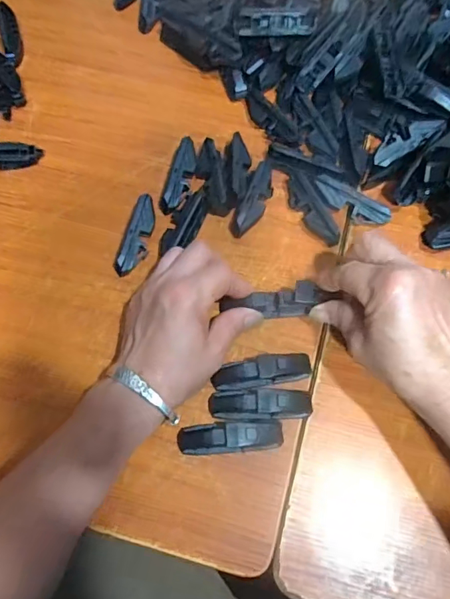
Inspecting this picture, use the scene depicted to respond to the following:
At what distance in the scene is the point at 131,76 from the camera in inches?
19.77

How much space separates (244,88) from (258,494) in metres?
0.367

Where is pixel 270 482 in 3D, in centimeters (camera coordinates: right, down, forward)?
(3.4, 13.5, 35.3)

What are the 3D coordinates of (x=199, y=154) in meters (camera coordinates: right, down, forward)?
(-0.023, -0.133, 0.447)

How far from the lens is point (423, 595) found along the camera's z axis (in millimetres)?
328

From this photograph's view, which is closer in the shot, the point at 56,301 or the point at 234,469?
the point at 234,469

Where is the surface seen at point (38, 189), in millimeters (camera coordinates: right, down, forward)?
(-172, -101, 447)

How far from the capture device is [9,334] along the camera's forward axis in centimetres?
40.0

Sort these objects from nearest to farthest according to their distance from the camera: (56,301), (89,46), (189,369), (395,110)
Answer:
(189,369) < (56,301) < (395,110) < (89,46)

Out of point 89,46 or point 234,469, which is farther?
point 89,46

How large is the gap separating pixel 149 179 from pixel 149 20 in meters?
0.191

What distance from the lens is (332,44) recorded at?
0.452 meters

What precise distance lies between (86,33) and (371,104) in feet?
1.026

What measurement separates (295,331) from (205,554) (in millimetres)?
178

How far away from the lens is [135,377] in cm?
32.5

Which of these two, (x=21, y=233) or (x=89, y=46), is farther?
(x=89, y=46)

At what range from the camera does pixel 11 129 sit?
1.548 ft

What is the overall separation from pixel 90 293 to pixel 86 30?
31.0cm

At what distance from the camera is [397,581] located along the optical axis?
0.330 meters

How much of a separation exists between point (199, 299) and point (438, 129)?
10.69 inches

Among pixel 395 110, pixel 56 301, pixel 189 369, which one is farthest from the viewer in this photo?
pixel 395 110

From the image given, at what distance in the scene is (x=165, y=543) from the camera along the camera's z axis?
0.338 meters

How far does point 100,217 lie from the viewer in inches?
17.02
